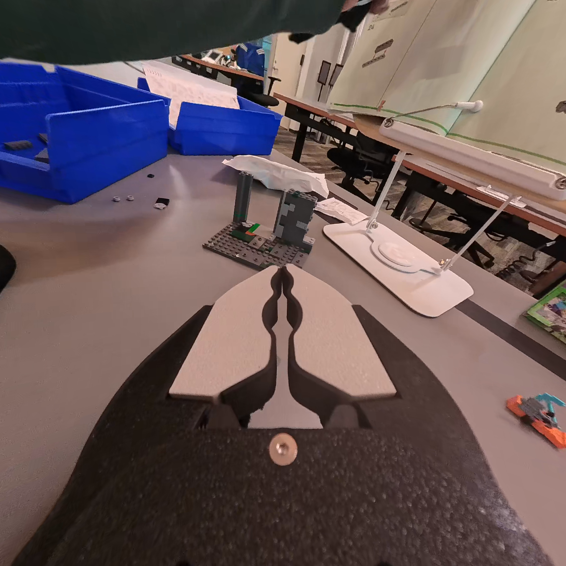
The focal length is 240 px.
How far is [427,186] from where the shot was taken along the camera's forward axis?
4.706ft

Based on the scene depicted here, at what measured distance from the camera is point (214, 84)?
667mm

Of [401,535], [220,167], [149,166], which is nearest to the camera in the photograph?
[401,535]

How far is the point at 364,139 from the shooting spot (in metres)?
1.608

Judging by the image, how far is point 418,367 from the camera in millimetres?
71

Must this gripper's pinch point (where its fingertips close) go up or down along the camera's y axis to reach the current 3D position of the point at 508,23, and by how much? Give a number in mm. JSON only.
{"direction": "up", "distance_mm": 261}

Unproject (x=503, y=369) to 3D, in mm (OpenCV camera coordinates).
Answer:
(249, 98, 268)

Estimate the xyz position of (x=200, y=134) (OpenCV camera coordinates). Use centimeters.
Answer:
(-18.2, -32.6, 52.2)

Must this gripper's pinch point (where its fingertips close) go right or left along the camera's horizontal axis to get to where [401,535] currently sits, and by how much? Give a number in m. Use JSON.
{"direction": "right", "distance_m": 0.019}

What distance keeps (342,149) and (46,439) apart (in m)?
2.575

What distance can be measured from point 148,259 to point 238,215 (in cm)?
14.5

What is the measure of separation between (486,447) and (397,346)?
21.1 centimetres

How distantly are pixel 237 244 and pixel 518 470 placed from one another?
34.5 cm

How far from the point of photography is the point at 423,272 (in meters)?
0.382

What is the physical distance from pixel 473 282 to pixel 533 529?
335 mm

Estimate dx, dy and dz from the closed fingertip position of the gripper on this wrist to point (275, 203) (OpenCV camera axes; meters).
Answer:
(-0.014, -0.144, 0.312)

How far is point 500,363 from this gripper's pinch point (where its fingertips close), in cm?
30.0

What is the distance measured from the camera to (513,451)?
19.9cm

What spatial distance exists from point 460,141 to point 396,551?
0.366 metres

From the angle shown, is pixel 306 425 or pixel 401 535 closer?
pixel 401 535

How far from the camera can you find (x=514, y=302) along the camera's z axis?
387 millimetres

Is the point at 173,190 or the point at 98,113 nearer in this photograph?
the point at 98,113

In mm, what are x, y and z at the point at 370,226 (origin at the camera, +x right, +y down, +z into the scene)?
(157, -102, 428)

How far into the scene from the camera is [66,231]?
10.61 inches

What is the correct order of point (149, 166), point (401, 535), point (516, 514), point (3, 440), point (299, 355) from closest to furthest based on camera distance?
point (401, 535)
point (299, 355)
point (3, 440)
point (516, 514)
point (149, 166)

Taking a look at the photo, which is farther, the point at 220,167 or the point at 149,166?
the point at 220,167

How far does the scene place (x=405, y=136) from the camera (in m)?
0.296
